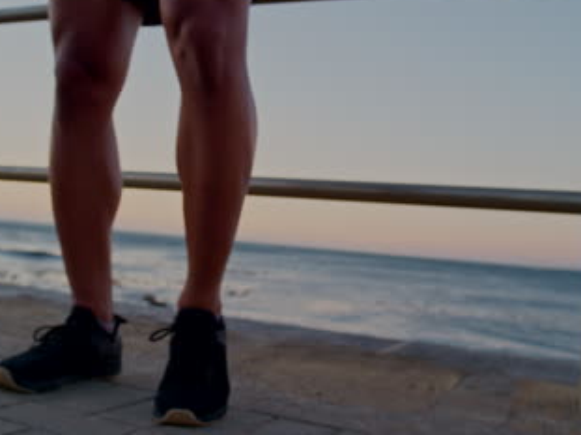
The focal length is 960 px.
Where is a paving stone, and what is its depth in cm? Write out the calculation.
Position in the image: (94, 396)
Opposite edges: (38, 400), (152, 394)
Apparent size = √((152 − 38)² + (400 − 394)²) = 114 px
Physical size ≈ 17.9 cm
Depth = focal length × physical size ÷ apparent size = 960 × 17.9 ÷ 114 = 150.7 cm
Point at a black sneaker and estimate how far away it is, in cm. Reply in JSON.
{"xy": [62, 355], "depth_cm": 158.8}
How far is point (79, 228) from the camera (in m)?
1.686
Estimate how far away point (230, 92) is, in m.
1.481
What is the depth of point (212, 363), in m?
1.459
